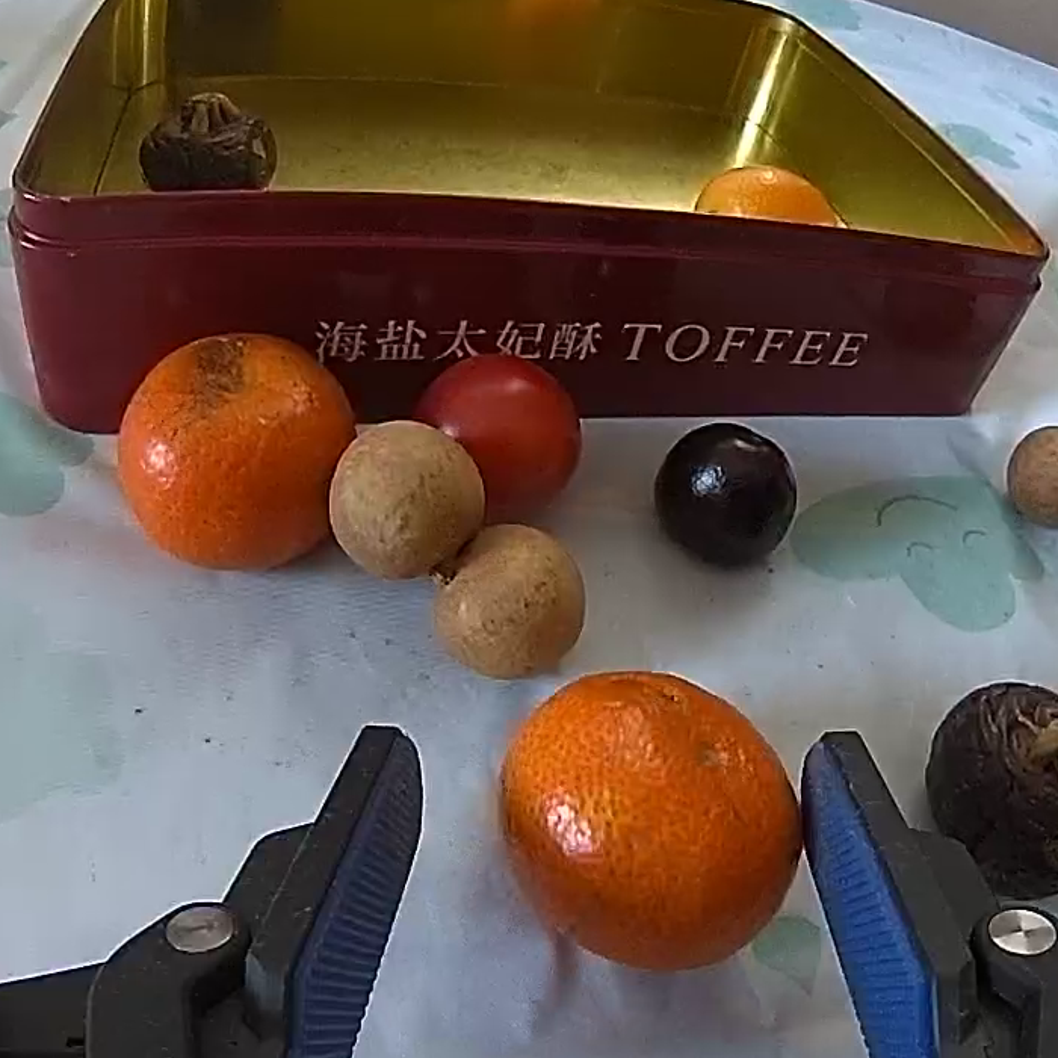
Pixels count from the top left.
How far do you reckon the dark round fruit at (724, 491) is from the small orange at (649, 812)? Close to 79 mm.
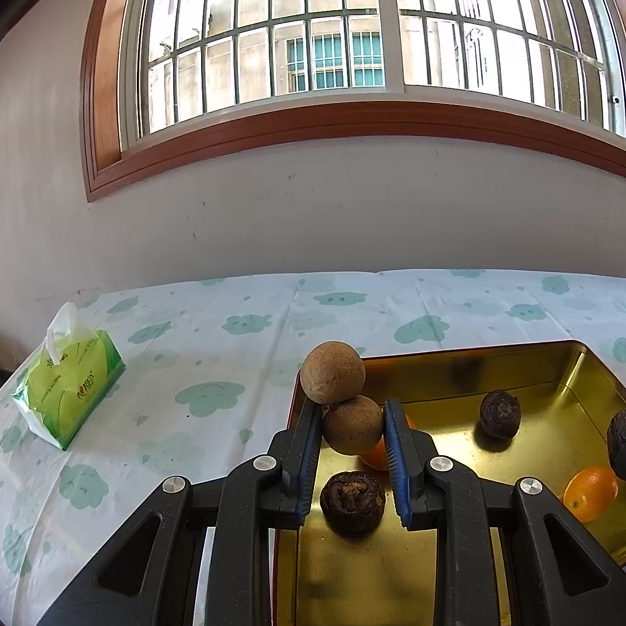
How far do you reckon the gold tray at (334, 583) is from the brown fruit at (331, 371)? Close to 123 mm.
